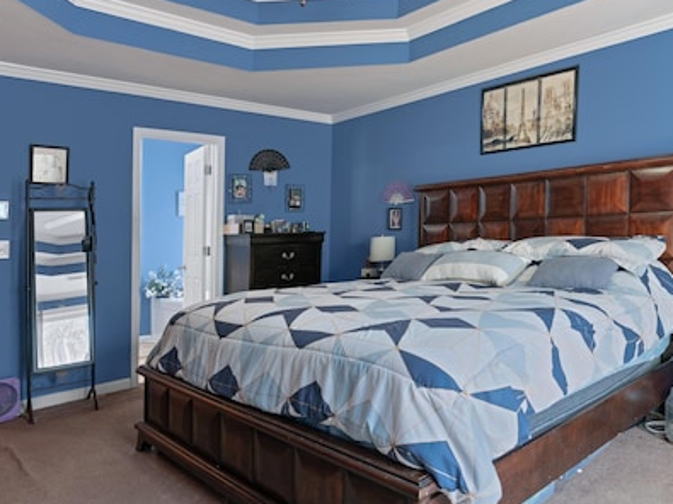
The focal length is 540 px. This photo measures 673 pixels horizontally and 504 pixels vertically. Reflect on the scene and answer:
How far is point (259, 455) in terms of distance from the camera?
2286 millimetres

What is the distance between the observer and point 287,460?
2.13 metres

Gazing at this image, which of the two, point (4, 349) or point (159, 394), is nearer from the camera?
point (159, 394)

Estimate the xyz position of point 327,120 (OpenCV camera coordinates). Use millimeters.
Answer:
(-78, -1470, 5938)

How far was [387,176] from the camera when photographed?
533 cm

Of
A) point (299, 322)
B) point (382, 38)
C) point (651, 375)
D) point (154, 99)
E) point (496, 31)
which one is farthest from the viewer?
point (154, 99)

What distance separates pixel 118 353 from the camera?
4807 millimetres

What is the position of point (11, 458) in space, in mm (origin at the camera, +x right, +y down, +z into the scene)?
(-1790, 1142, 3316)

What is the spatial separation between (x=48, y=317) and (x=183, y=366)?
2.10 meters

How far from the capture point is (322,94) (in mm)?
5039

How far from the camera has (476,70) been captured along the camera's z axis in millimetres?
4294

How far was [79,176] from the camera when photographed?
4.57 metres

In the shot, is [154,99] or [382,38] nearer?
[382,38]

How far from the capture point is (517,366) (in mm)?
1834

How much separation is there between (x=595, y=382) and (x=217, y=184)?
12.8 ft

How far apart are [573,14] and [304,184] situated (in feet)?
10.8

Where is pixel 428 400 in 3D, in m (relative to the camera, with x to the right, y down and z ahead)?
(0.28, 0.45, 1.64)

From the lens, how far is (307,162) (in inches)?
230

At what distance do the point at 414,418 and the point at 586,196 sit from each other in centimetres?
261

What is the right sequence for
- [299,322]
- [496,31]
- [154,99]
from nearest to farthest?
[299,322]
[496,31]
[154,99]

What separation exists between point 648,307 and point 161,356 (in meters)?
2.59

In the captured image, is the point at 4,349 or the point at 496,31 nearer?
the point at 496,31

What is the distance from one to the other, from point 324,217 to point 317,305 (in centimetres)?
344
